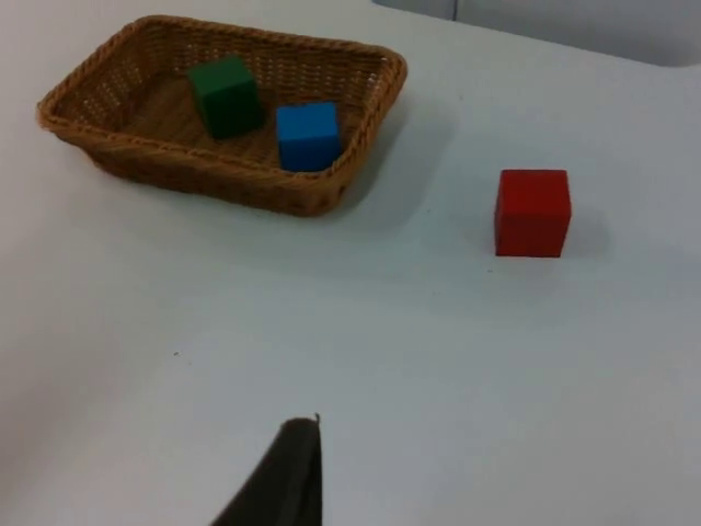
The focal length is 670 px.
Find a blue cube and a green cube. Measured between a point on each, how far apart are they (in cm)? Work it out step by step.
Blue cube: at (308, 126), depth ~ 54.6 cm
Green cube: at (225, 92), depth ~ 59.5 cm
Offset across the image ~ 8.7 cm
Depth offset = 59.5 - 54.6 = 4.9 cm
Distance = sqrt(offset across the image**2 + depth offset**2) = sqrt(8.7**2 + 4.9**2) = 10.0 cm
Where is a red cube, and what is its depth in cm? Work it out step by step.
Pixel: (533, 205)
Opposite edges: (533, 170), (533, 256)
Size in the image = 256 - 170 = 86 px
Real size ~ 6.6 cm
Distance from the camera = focal length * real size / size in the image = 670 * 6.6 / 86 = 51.4 cm
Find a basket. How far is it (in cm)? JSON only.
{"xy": [125, 106], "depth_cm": 65.7}
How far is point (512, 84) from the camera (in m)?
0.674
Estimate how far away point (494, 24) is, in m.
0.772
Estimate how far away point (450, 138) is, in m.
0.625
